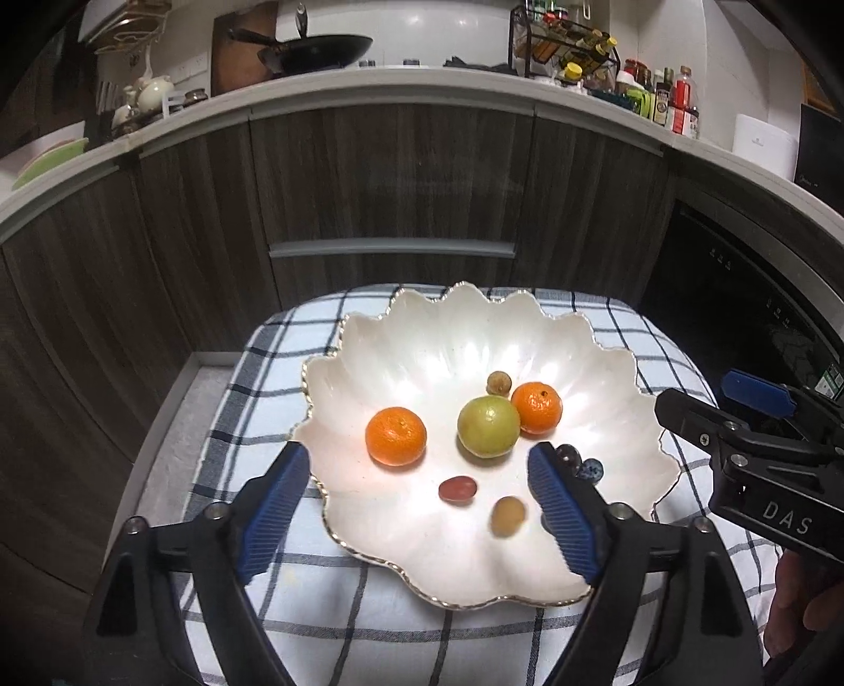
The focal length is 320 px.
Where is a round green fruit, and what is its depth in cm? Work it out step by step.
Position in the image: (488, 422)
Opposite edges: (488, 395), (488, 458)
Size in pixels = 458 - 395 = 63 px
True size ~ 4.6 cm
Distance = focal length * true size / size in pixels = 320 * 4.6 / 63 = 23.4 cm
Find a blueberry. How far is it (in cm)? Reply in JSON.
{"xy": [593, 470], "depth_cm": 21.3}
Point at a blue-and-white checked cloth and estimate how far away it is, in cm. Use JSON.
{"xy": [341, 620], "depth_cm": 15.1}
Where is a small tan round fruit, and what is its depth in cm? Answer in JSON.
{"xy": [508, 513], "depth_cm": 19.5}
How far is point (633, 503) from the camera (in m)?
0.174
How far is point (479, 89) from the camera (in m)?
0.447
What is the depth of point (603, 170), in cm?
54.8
